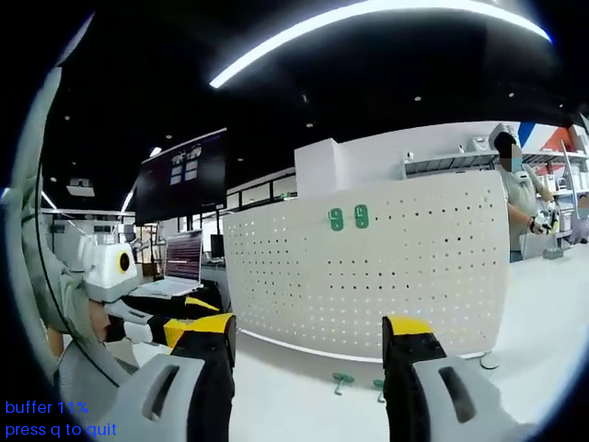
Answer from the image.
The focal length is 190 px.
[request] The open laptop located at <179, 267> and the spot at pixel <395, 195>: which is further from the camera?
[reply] the open laptop located at <179, 267>
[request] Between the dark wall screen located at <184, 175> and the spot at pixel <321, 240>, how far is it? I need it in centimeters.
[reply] 68.6 centimeters
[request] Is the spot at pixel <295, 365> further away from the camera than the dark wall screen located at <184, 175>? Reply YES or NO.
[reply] NO
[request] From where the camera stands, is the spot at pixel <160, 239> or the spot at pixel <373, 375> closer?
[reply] the spot at pixel <373, 375>
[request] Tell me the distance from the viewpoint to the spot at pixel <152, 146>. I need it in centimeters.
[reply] 231.8 centimeters
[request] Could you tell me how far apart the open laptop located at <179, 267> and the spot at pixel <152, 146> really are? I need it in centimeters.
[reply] 293.1 centimeters
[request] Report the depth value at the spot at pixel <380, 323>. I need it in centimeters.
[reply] 33.1 centimeters
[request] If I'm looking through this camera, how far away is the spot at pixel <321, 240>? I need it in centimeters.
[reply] 39.8 centimeters
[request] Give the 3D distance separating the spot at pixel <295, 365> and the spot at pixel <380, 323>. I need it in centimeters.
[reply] 20.6 centimeters
